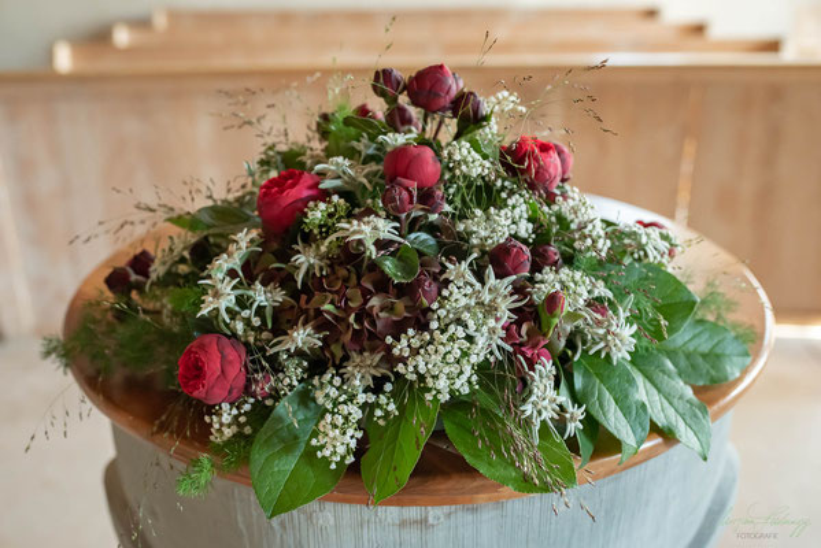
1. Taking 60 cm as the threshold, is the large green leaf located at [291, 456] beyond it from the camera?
Yes.
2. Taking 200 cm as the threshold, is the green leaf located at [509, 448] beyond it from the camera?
No.
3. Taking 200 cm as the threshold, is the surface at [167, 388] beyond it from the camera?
No.
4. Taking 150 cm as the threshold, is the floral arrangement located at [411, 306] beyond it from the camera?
No.
